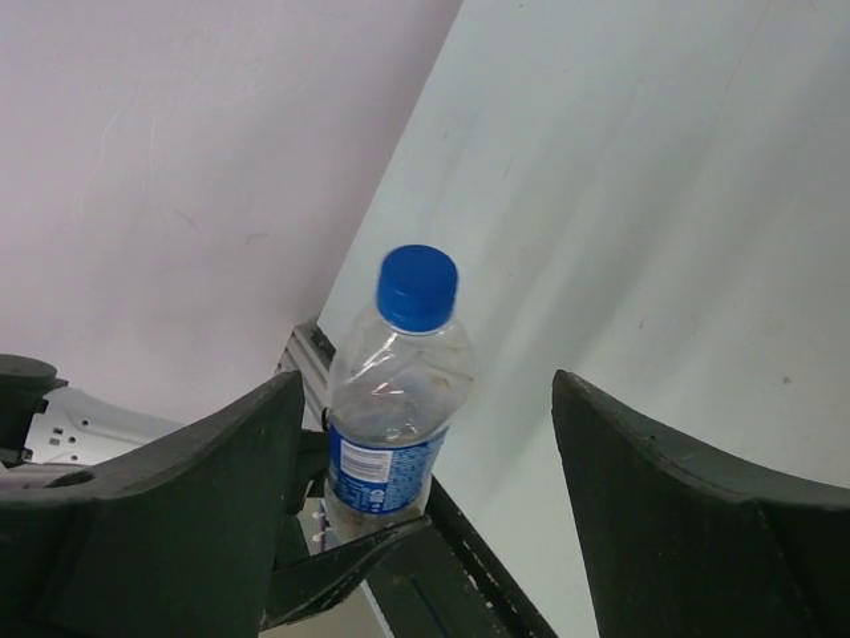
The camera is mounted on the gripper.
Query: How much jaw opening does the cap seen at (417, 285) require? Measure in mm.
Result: approximately 28 mm
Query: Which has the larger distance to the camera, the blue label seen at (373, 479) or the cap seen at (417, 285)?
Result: the blue label
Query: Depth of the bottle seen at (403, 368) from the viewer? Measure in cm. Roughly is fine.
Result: approximately 22 cm
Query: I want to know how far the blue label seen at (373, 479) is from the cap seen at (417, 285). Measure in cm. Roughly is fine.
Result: approximately 13 cm
